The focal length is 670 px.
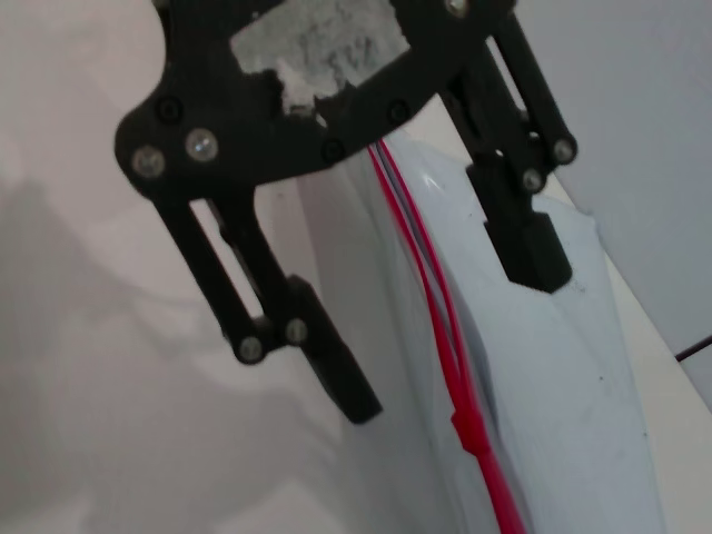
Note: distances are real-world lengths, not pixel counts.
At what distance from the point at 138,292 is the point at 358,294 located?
0.096 m

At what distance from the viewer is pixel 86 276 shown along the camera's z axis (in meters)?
0.256

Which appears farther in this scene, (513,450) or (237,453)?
(513,450)

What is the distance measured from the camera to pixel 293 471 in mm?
249

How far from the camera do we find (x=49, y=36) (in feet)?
1.024

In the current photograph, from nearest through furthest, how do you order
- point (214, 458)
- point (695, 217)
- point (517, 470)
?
point (214, 458)
point (517, 470)
point (695, 217)

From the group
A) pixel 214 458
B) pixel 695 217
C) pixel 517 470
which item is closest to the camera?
pixel 214 458

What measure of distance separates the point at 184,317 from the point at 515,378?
0.510 ft

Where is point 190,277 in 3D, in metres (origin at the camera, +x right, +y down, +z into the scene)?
(-0.070, 0.004, 0.274)

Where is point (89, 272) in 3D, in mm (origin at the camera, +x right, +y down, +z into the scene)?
(-104, 1, 257)

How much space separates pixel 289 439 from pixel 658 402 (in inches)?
8.19

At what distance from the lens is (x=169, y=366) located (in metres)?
0.250

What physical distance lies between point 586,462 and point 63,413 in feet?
0.725

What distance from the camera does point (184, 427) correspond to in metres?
0.240

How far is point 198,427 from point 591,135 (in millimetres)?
288

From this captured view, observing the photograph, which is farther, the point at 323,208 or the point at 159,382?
the point at 323,208

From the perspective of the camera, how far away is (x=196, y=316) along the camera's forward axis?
0.266 meters

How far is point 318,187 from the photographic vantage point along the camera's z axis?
1.094 feet

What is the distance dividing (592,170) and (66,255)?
0.297 meters

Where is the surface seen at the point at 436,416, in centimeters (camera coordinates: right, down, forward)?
(3.1, 6.3, 28.8)

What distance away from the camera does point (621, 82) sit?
1.261ft

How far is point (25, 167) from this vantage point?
0.270 meters

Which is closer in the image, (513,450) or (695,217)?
(513,450)
